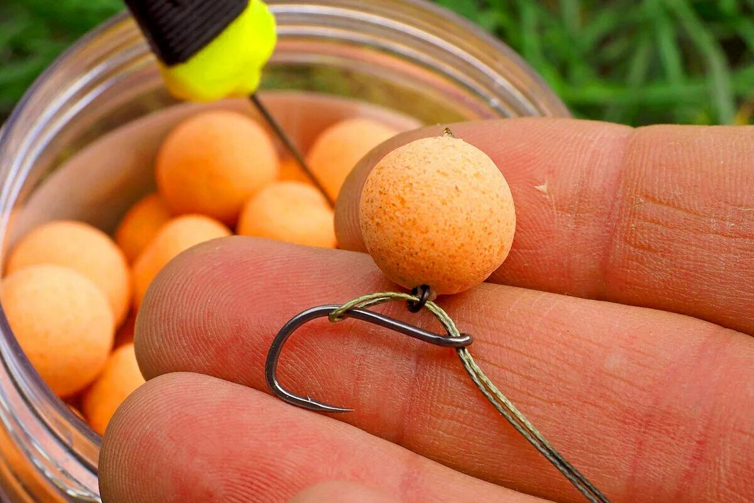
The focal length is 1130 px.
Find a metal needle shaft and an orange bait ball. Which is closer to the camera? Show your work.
Metal needle shaft: at (289, 146), depth ≈ 14.5 cm
Orange bait ball: at (437, 215), depth ≈ 10.5 cm
Depths: 10.5 < 14.5
Closer to the camera: orange bait ball
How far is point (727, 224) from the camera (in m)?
0.114
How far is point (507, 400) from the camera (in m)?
0.107
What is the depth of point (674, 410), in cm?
10.8
